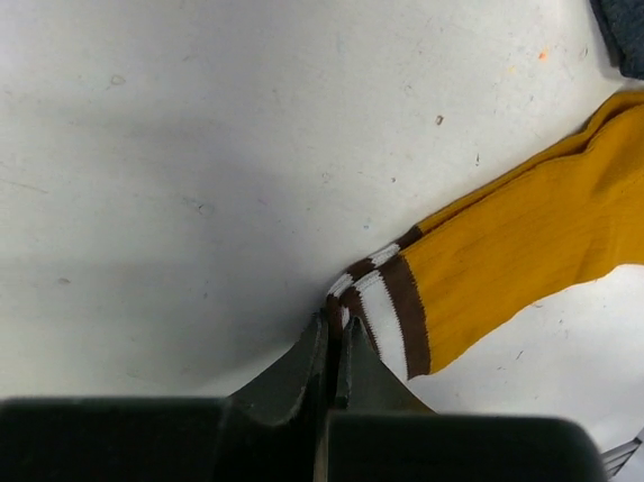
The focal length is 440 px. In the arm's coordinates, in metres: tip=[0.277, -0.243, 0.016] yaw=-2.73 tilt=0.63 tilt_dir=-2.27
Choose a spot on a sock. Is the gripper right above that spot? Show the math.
Sock: at (625, 191)
Where the gripper would land: (328, 311)
Offset right in the image ≈ 0.148 m
Offset up in the image ≈ 0.015 m
Image right, in the arm's axes = (cos(yaw), sin(yaw)) = (cos(-2.73), sin(-2.73)) = (-0.916, -0.400)
Image up, in the arm's axes = (-sin(yaw), cos(yaw)) = (0.400, -0.916)
Move = offset right × image right + offset up × image up = 0.148 × (-0.916, -0.400) + 0.015 × (0.400, -0.916) = (-0.130, -0.073) m
New position = tip + move = (0.277, -0.243) + (-0.130, -0.073) = (0.147, -0.316) m
Length of the move = √((-0.130)² + (-0.073)²) = 0.149 m
Lined up (within 0.02 m)? 0.149 ≥ 0.02, so no
